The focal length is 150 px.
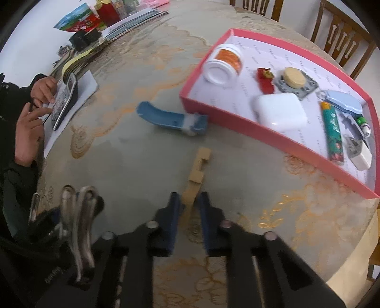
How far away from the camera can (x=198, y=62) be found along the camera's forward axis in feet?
0.598

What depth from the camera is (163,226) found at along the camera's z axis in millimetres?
81

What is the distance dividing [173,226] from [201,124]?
93mm

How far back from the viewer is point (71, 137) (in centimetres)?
19.9

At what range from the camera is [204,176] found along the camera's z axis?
0.135 meters

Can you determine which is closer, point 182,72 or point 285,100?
point 285,100

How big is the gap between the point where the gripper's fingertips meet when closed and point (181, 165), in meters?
0.034

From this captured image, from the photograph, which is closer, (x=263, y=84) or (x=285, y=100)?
(x=285, y=100)

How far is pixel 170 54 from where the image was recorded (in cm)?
20.3

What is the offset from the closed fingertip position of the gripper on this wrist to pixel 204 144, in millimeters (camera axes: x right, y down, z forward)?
(13, -51, 14)

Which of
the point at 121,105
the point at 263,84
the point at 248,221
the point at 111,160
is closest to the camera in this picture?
the point at 248,221

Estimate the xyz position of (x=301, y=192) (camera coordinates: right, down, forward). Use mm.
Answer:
(110, 32, 111)

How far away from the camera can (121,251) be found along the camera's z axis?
0.206 ft

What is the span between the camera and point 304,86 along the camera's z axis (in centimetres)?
12.5

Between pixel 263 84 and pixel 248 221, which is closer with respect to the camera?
pixel 248 221

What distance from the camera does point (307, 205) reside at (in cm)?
10.5

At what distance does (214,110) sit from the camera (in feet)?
0.389

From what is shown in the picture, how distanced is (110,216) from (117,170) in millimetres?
55

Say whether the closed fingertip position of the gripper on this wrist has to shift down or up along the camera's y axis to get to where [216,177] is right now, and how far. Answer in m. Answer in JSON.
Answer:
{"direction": "up", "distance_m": 0.020}

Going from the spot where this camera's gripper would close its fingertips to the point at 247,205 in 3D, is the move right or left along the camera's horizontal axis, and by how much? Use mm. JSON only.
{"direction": "right", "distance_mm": 50}

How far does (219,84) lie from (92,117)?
20.5 centimetres

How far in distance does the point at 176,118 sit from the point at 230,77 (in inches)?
2.87

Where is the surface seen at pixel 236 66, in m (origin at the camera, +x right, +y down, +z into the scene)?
(0.047, -0.096, 0.123)

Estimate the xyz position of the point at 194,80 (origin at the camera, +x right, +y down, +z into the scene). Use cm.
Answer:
(0.4, -8.4, 13.8)

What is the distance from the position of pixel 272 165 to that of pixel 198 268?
122 mm

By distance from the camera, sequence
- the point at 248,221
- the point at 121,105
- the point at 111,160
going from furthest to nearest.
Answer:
1. the point at 121,105
2. the point at 111,160
3. the point at 248,221

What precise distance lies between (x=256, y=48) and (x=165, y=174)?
236mm
